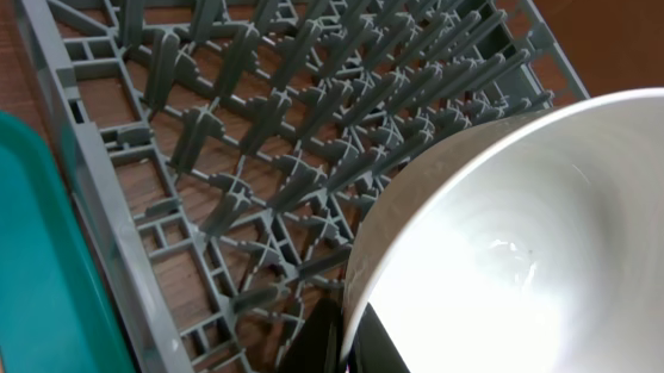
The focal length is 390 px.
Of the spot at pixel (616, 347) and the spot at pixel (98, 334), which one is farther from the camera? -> spot at pixel (98, 334)
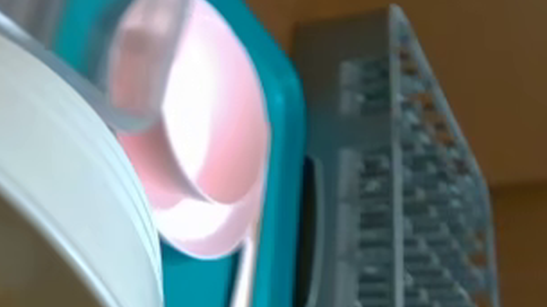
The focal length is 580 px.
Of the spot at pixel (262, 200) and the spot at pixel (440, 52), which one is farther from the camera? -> spot at pixel (440, 52)
